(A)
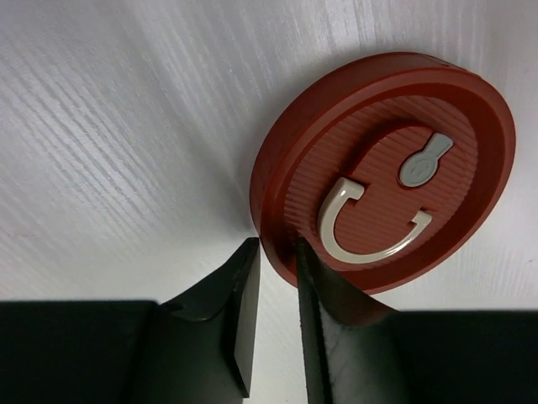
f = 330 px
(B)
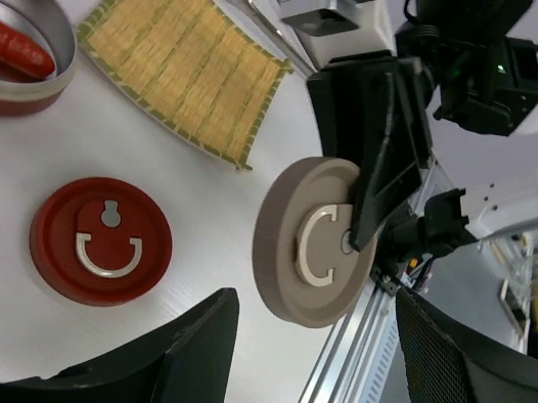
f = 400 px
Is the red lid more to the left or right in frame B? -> Left.
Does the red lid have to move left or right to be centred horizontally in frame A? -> Left.
